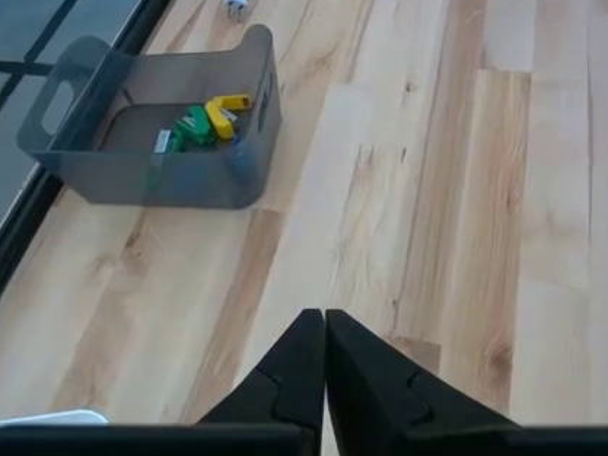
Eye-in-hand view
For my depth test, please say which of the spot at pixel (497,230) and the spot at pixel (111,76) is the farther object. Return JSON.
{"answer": "spot at pixel (111,76)"}
